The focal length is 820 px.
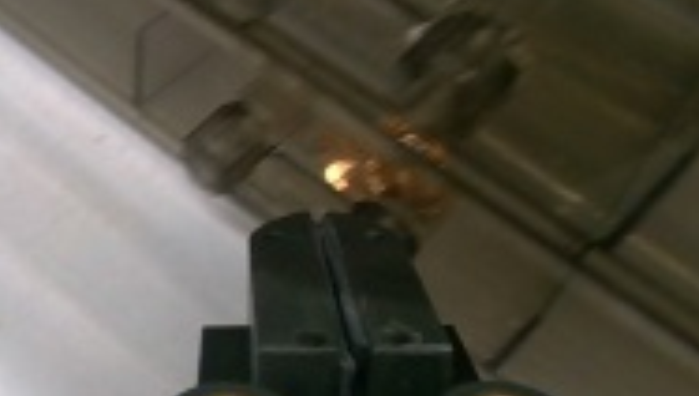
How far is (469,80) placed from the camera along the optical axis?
8.3 centimetres

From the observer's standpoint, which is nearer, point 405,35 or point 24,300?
point 405,35

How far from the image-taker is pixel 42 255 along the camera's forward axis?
0.12 m

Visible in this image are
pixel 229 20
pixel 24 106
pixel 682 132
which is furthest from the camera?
pixel 24 106

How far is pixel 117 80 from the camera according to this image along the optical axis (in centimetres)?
13.2

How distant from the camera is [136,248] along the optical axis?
12.5 cm

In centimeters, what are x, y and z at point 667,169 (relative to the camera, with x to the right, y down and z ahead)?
(3.2, -0.3, 8.7)

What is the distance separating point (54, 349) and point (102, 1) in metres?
0.05

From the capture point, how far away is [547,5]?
83 mm

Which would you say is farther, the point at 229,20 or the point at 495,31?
the point at 229,20

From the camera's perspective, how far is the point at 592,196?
0.308 ft

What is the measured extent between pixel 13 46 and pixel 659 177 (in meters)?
0.11

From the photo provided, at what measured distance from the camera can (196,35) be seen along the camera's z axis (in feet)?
0.37

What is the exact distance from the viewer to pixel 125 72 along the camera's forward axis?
0.425 ft

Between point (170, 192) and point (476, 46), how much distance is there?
6.5 cm

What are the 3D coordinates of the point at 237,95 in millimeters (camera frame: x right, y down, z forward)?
(-16, -15, 116)

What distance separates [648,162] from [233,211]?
2.68 inches
